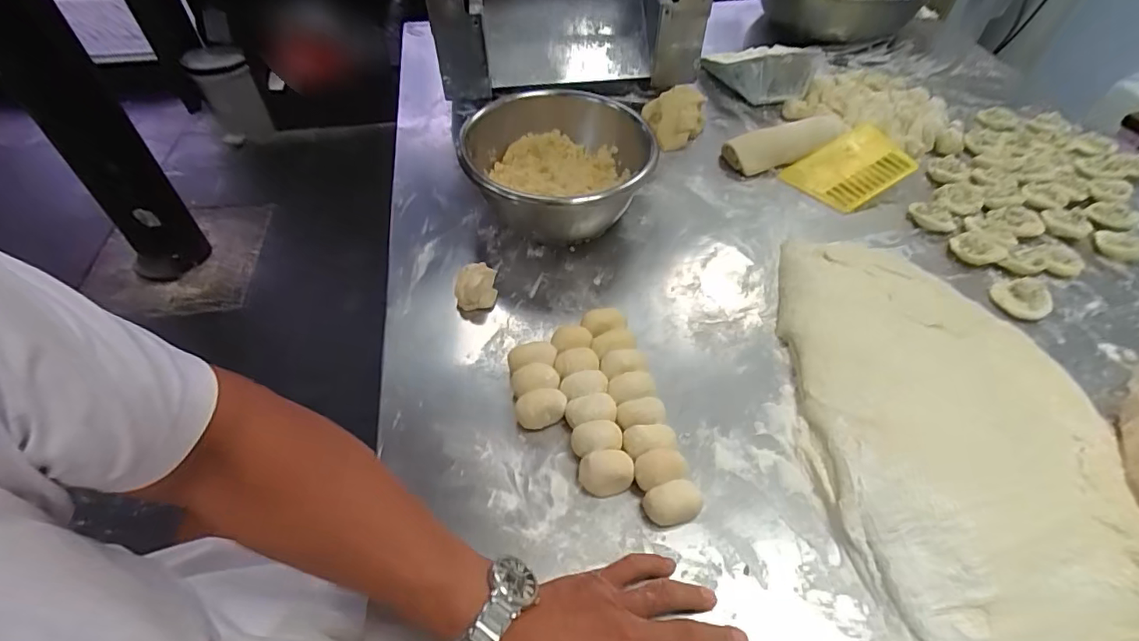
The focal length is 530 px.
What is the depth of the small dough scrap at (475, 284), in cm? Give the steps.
Edge pixels: (475, 262), (475, 311)
Actual size ≈ 5.7 cm
Size in pixels = 311 - 262 = 49 px
Depth = focal length * actual size / size in pixels = 530 * 5.7 / 49 = 61.7 cm
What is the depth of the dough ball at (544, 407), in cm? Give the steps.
Edge pixels: (514, 409), (565, 409)
Actual size ≈ 5.0 cm
Size in pixels = 565 - 514 = 51 px
Depth = focal length * actual size / size in pixels = 530 * 5.0 / 51 = 52.0 cm
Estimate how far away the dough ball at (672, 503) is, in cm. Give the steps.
Edge pixels: (641, 503), (703, 503)
Actual size ≈ 5.5 cm
Size in pixels = 703 - 641 = 62 px
Depth = focal length * actual size / size in pixels = 530 * 5.5 / 62 = 47.0 cm
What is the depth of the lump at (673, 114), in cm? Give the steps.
Edge pixels: (651, 129), (705, 97)
Actual size ≈ 10.2 cm
Size in pixels = sqrt((705 - 651)^2 + (129 - 97)^2) = 63 px
Depth = focal length * actual size / size in pixels = 530 * 10.2 / 63 = 85.8 cm
